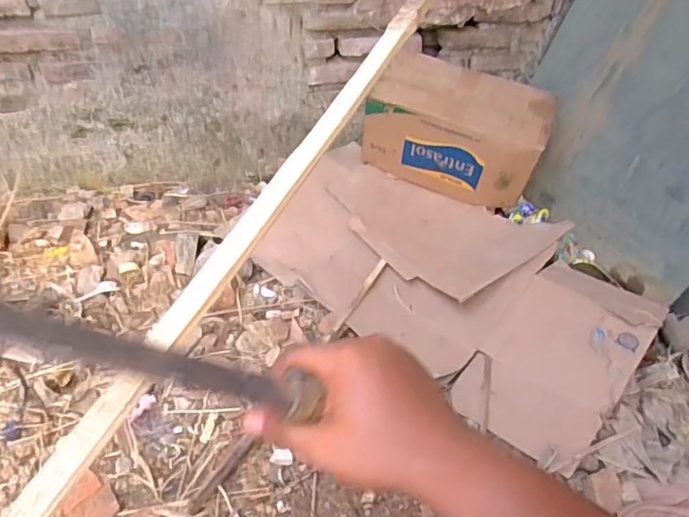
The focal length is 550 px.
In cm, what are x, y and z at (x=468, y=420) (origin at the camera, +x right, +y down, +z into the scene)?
(22.0, 28.8, 95.8)

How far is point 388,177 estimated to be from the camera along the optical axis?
4.577 feet

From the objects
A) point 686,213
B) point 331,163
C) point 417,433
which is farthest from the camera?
point 331,163

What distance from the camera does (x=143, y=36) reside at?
4.194 ft

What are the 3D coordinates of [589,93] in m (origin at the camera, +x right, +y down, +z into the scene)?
(0.580, -0.390, 1.259)

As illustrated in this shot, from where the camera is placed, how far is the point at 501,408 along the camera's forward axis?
96.9 cm

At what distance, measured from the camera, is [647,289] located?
3.708ft

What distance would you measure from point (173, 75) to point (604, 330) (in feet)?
3.680

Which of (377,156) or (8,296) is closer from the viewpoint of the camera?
(8,296)

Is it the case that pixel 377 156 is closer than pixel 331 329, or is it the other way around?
pixel 331 329

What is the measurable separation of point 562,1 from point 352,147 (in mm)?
675

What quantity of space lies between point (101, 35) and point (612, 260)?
1.267 m

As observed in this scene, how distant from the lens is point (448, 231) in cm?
124.7

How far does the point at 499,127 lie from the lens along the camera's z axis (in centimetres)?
118.3

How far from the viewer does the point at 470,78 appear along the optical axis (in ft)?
4.288

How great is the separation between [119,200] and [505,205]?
37.92 inches

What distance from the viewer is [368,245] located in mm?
1224

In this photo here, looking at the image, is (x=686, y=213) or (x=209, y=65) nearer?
(x=686, y=213)

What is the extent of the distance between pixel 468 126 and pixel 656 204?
1.413 feet

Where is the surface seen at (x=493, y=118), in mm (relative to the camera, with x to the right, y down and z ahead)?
(332, -312, 1199)

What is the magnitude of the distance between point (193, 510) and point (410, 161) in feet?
2.866

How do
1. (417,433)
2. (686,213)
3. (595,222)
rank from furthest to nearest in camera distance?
(595,222)
(686,213)
(417,433)

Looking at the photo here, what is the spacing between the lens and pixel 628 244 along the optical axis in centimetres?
117.8
